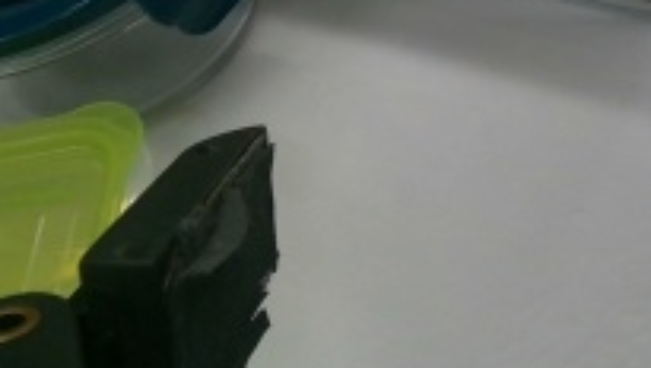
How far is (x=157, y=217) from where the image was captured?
8.0 centimetres

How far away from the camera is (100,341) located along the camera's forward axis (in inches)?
2.92

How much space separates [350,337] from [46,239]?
0.284 feet

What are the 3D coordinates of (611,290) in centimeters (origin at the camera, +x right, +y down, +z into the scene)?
(8.1, 3.1, 18.9)

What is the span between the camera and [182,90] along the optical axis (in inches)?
10.95

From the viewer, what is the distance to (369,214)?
0.227 meters

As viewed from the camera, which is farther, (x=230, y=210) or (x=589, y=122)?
(x=589, y=122)

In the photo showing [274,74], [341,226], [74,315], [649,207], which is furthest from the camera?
[274,74]

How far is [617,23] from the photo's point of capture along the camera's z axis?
0.765 feet

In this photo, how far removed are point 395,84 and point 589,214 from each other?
0.282 ft

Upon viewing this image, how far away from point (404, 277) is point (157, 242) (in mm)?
144

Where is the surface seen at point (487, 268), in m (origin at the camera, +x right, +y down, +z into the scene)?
(0.049, 0.025, 0.204)

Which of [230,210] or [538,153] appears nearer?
[230,210]

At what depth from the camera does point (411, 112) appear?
0.794ft

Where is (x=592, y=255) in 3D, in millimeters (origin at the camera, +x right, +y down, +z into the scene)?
(79, 21, 196)

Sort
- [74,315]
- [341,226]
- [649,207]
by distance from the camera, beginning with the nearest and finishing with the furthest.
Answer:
[74,315] → [649,207] → [341,226]

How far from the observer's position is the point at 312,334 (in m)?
0.212

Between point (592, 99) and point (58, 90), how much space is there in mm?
190

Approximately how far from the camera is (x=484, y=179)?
8.64 inches

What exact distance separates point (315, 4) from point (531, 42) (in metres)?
0.092

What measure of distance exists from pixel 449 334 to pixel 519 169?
0.189 ft

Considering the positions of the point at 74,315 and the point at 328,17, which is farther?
the point at 328,17

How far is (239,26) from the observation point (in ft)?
0.867
